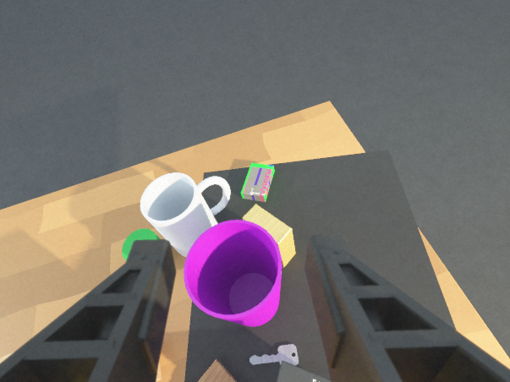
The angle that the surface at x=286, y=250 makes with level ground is 90°.
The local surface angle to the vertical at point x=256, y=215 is 90°.
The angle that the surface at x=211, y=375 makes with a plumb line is 90°.
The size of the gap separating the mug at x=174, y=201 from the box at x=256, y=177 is 2.6 centimeters.
